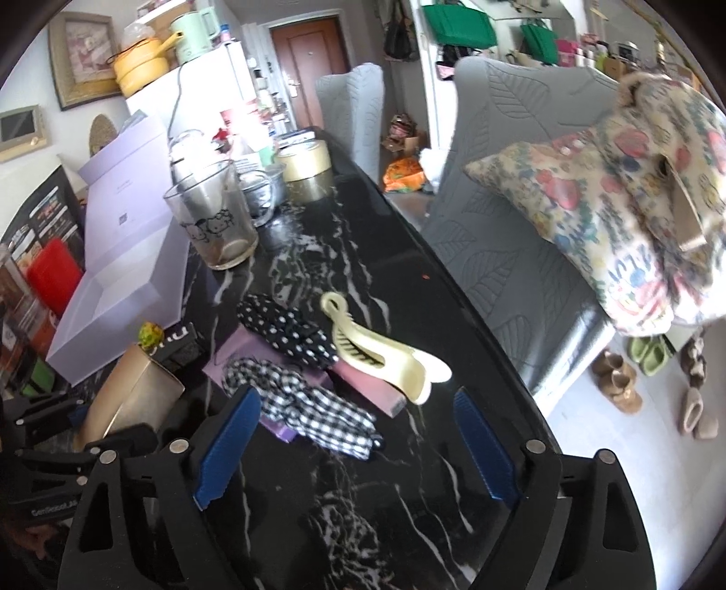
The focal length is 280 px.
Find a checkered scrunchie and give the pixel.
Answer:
(318, 409)

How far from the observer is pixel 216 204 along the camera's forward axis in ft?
0.786

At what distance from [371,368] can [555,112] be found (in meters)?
0.388

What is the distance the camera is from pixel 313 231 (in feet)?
1.040

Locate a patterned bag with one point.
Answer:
(635, 200)

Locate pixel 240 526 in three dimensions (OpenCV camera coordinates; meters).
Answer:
(-0.070, 0.130, 0.120)

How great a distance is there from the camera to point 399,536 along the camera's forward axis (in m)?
0.109

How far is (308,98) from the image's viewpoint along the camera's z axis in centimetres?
292.0

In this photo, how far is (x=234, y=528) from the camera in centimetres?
11.9

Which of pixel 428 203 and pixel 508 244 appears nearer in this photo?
pixel 508 244

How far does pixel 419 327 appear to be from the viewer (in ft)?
0.655

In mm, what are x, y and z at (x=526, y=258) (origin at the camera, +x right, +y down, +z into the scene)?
(213, -64, 301)

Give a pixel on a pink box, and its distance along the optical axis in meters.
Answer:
(368, 386), 0.160 meters

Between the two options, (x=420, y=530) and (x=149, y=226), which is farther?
(x=149, y=226)

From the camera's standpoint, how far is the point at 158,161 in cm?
36.9

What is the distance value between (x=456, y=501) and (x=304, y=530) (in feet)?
0.276

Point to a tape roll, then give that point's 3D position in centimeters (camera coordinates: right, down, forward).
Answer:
(306,168), at (-8.8, -25.0, 44.4)

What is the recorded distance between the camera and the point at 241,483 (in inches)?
5.51

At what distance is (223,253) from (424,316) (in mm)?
224

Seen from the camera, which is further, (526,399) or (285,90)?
(285,90)

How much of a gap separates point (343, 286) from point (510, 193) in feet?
0.625

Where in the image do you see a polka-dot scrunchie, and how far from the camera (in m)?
[291, 336], 0.169 m
